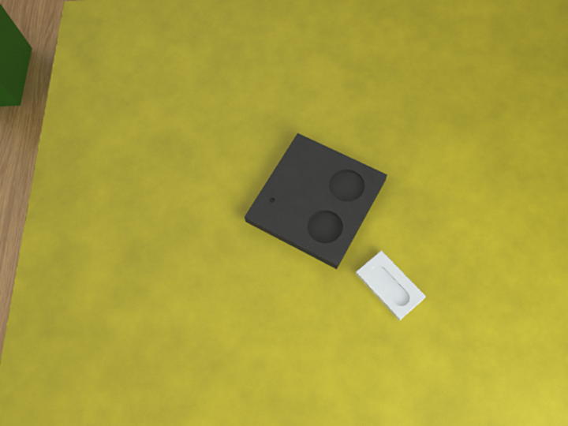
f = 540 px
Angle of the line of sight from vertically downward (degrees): 23°
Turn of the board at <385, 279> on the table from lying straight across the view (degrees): 50°
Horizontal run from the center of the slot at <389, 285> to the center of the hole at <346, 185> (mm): 132 mm
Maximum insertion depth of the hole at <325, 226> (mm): 9 mm
